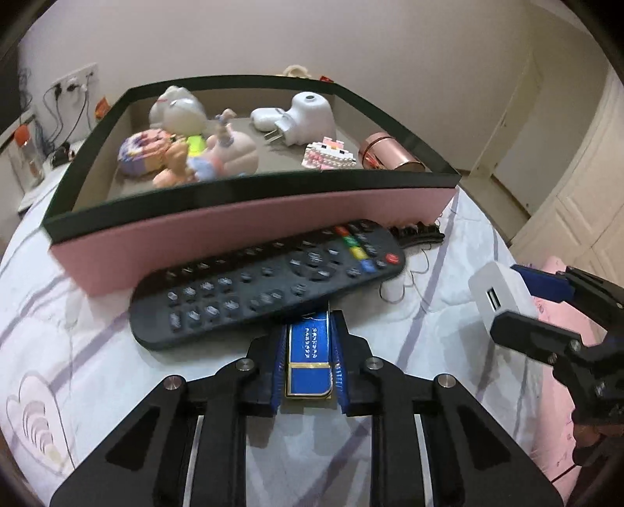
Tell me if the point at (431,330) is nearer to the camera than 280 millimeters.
Yes
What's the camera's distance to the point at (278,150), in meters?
About 0.216 meters
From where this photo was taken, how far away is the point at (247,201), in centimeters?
About 10.2 centimeters
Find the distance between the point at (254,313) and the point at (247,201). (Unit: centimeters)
About 4.9 centimeters
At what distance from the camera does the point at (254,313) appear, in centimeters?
About 9.9 centimeters
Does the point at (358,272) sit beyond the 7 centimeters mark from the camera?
Yes
